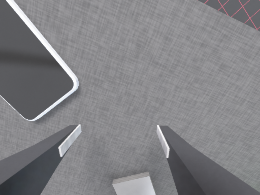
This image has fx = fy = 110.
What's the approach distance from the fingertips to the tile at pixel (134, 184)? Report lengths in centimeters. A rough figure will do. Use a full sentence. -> Counting only the direction the gripper points, the tile at pixel (134, 184) is ahead of the jaw tips by 3 centimeters.
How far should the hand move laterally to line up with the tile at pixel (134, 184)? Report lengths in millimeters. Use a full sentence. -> The left-right offset of the tile at pixel (134, 184) with respect to the end effector is 15 millimeters to the right.
